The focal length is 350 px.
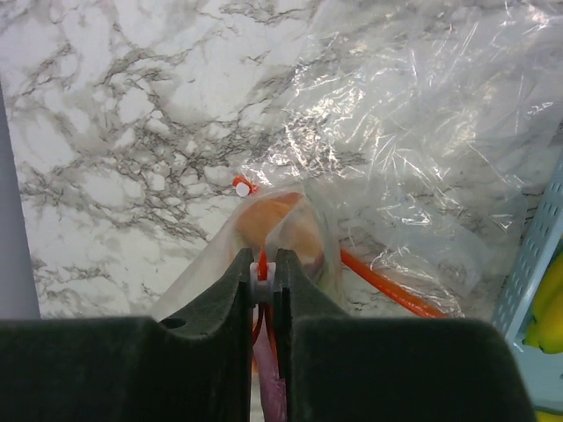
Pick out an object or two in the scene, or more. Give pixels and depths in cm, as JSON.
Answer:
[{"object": "zip-top bag", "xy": [413, 140], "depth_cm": 30.4}]

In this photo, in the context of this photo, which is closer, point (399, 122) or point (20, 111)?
point (399, 122)

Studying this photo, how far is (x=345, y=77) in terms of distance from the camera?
0.318 metres

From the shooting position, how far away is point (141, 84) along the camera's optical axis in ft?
1.357

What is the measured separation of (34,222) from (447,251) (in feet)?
1.942

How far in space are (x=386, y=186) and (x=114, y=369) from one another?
312 millimetres

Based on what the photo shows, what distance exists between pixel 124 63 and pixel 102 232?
0.228m

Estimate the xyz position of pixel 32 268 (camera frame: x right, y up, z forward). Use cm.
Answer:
(-44.4, -9.9, 60.5)

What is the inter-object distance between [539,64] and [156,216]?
0.416 m

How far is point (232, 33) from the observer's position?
0.355 meters

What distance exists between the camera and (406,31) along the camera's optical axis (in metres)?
0.291

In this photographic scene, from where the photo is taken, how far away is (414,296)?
12.78 inches

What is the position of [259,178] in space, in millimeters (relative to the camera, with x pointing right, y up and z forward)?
(-25, 36, 371)

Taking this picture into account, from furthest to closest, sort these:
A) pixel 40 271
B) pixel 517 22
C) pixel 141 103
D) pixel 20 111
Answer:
1. pixel 40 271
2. pixel 20 111
3. pixel 141 103
4. pixel 517 22

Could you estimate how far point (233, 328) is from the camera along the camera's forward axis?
0.069 meters

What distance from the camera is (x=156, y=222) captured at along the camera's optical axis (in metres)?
0.441

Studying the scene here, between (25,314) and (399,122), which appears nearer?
(399,122)

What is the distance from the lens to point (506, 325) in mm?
241
